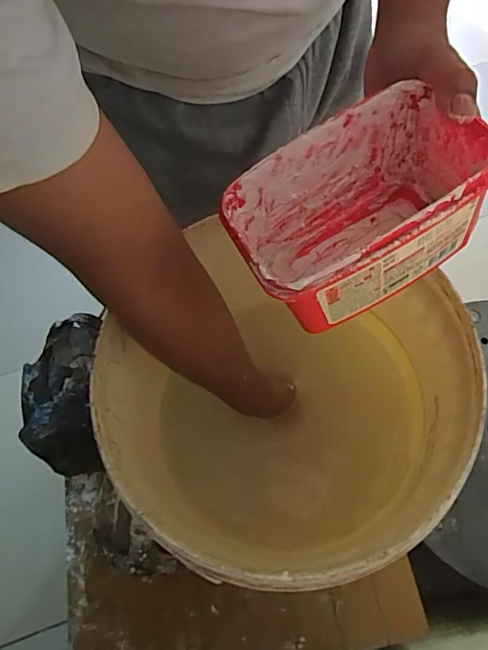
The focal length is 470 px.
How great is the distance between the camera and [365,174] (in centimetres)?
34.3

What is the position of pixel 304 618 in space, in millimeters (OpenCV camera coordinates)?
(77, 374, 603)

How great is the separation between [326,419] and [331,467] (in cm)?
4.9

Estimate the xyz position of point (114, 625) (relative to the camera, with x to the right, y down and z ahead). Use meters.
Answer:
(-0.162, 0.378, 0.604)

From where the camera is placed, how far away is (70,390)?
58.6 cm

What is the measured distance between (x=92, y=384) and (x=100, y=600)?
405mm

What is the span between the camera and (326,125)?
29.7 centimetres

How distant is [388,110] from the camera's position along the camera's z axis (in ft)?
0.991

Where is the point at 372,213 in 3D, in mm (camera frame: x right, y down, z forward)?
(101, -87, 359)

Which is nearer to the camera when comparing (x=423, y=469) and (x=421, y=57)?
(x=421, y=57)

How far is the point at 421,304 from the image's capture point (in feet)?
1.401

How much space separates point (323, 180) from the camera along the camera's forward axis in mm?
333

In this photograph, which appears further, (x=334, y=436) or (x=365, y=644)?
(x=365, y=644)

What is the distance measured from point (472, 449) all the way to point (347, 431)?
17.8 cm

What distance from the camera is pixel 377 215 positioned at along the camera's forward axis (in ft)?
1.141

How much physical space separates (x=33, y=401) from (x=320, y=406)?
41.1cm

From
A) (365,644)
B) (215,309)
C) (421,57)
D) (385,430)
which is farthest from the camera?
(365,644)

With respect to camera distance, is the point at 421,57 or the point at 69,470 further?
the point at 69,470

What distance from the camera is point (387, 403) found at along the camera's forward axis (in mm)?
503

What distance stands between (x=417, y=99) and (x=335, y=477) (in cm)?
35.5

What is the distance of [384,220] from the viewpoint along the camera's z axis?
34.4cm

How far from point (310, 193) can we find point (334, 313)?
93 mm

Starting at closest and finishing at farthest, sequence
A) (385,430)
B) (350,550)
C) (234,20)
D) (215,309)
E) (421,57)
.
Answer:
(421,57)
(234,20)
(215,309)
(350,550)
(385,430)
